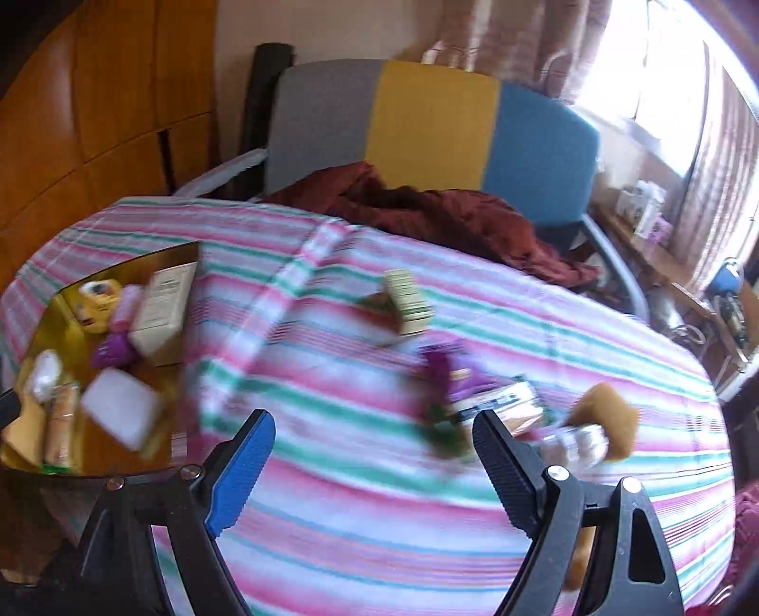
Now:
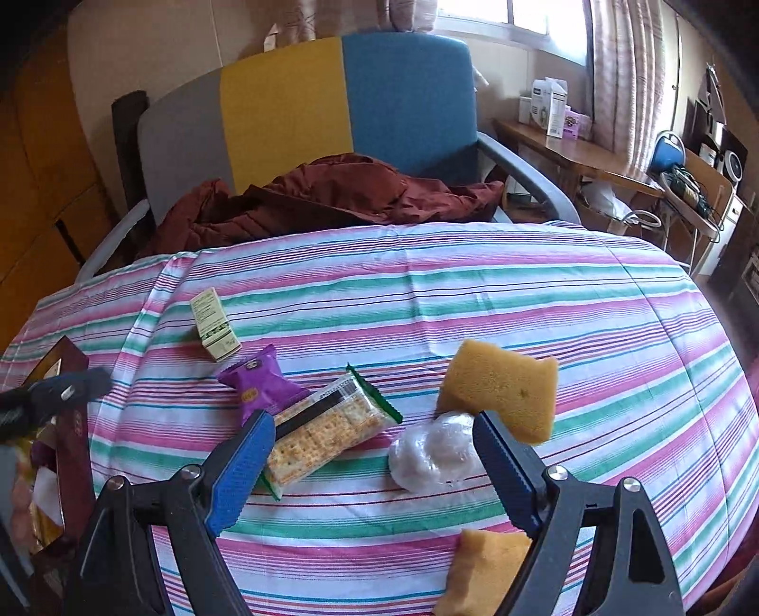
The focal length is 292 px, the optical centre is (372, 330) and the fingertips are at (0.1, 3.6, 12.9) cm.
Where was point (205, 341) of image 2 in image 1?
[406, 316]
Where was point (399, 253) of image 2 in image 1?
[542, 303]
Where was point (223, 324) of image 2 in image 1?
[425, 308]
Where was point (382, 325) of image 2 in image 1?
[531, 354]
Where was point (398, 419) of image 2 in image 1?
[548, 423]
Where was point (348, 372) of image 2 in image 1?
[521, 381]
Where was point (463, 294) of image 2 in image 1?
[579, 351]
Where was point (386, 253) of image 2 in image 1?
[533, 300]
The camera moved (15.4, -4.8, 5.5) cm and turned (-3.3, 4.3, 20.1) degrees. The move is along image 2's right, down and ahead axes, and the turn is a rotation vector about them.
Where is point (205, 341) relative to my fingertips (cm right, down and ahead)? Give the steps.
Same point in image 1: (406, 316)
Lens distortion: too large to triangulate
Depth by eye ~ 22.8 cm
Right of the camera ~ -14.8 cm
Down from the camera ~ 0.9 cm
From the fingertips = (right, down, depth) - fingertips = (-14.8, 0.9, 22.8) - (0.1, 3.6, 12.9) = (-14.9, -2.7, 9.9) cm
Between the fingers? no
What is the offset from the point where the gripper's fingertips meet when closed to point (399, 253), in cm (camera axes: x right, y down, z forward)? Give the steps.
Same point in image 1: (542, 303)
Lens distortion: too large to triangulate
Depth by eye ~ 33.1 cm
Right of the camera ~ 3.1 cm
Down from the camera ~ -9.0 cm
From the fingertips = (right, down, depth) - fingertips = (3.1, -9.0, 33.1) - (0.1, 3.6, 12.9) = (3.0, -12.6, 20.2) cm
Between the fingers? no
